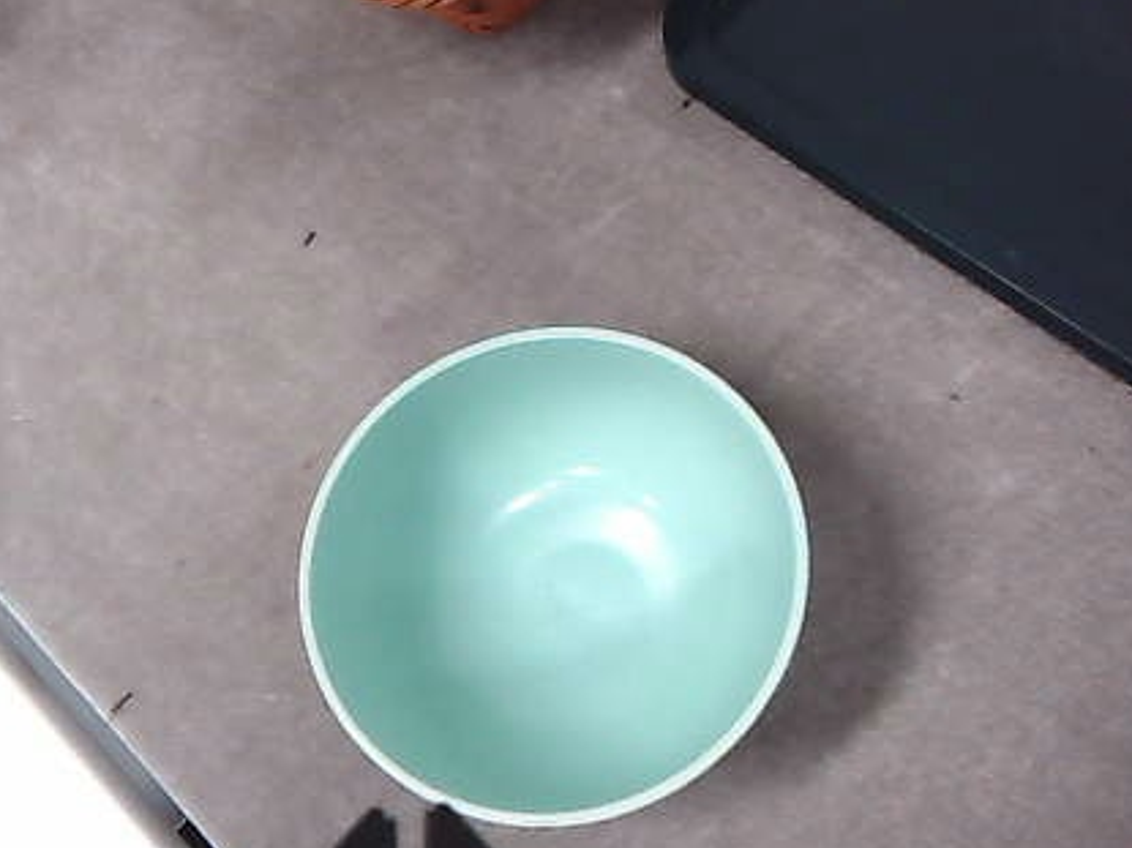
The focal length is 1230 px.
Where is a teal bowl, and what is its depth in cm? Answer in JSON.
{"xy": [555, 573], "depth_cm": 33.9}
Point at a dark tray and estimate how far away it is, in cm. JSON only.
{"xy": [1037, 124], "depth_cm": 32.9}
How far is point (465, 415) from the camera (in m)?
0.32
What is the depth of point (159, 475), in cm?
39.0
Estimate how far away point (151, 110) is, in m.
0.43
